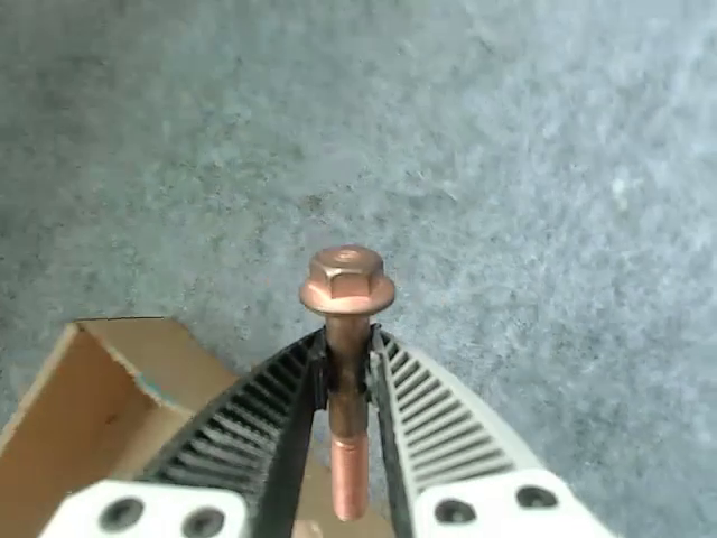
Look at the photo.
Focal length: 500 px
The copper bolt near x=347, y=294 lies at a distance from the cardboard box near x=98, y=409 of about 0.161 meters.
The straight-line distance between the spot at x=713, y=252 and the spot at x=226, y=91 is 0.190 meters.
From the lens, the cardboard box near x=98, y=409 is about 0.214 meters away.
Between the copper bolt near x=347, y=294 and the spot at x=226, y=91, the one more in the foreground is the copper bolt near x=347, y=294.
Between the spot at x=666, y=467 and the spot at x=78, y=448, the one that lies farther from the camera is the spot at x=78, y=448.
Measured from the camera, the spot at x=713, y=252 is 0.162 meters away.
